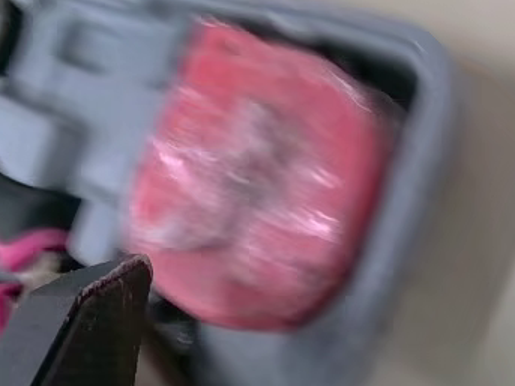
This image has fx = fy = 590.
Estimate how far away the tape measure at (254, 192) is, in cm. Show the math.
Real size ~ 5.7 cm
Edge pixels: (202, 321), (312, 52)
Size in the image = sqrt((312 - 202)**2 + (321 - 52)**2) = 291 px
Depth = focal length * real size / size in the image = 590 * 5.7 / 291 = 11.6 cm
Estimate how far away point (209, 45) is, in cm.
12.8
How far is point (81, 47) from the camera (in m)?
0.168
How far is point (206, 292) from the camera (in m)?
0.116
